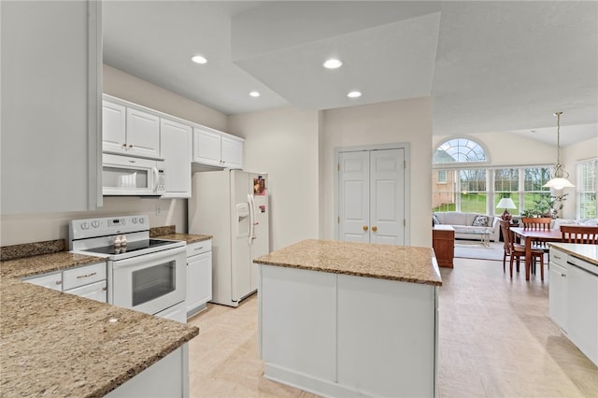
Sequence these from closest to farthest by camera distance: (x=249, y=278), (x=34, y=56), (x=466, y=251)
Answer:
(x=34, y=56) → (x=249, y=278) → (x=466, y=251)

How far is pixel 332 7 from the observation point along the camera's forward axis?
1.78 meters

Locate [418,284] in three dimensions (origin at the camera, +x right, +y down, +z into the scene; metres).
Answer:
(0.70, 0.50, 1.74)

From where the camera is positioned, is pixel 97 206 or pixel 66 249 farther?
pixel 66 249

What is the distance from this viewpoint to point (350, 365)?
190 centimetres

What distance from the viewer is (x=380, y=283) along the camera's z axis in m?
1.83

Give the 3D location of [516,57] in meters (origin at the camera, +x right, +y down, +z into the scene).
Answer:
(1.94, -1.26, 2.64)

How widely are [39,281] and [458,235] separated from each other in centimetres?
902

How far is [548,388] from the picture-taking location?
2.05 m

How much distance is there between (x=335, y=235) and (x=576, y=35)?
10.3ft

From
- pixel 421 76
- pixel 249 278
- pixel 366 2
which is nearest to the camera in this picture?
pixel 366 2

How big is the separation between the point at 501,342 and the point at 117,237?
3.69 metres

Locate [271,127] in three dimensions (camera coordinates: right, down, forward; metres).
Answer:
(-0.40, -1.04, 4.32)

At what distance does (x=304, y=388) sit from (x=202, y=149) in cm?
286

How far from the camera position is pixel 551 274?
283cm

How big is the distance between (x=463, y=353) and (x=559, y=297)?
107cm

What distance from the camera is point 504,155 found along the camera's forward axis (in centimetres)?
877

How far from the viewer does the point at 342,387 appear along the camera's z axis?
6.29 feet

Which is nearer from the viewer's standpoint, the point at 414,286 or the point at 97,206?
the point at 97,206

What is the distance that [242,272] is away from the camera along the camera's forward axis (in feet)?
12.1

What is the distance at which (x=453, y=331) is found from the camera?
2904 millimetres

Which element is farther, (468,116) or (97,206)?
(468,116)

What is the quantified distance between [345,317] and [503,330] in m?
2.05
